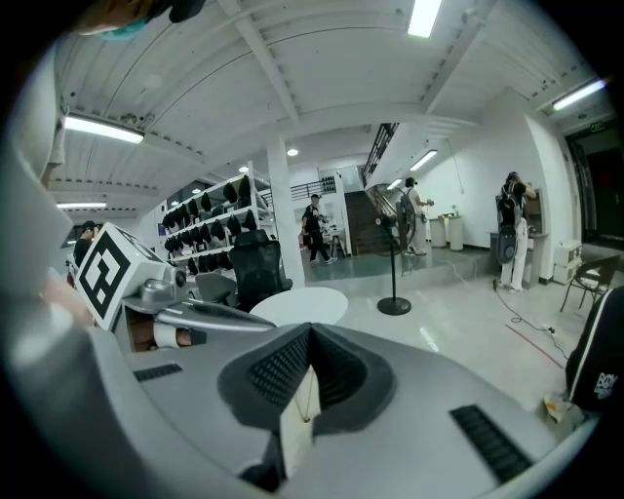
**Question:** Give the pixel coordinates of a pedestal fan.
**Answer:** [394, 306]

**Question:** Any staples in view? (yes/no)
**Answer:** No.

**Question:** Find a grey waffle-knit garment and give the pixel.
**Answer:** Not in the image.

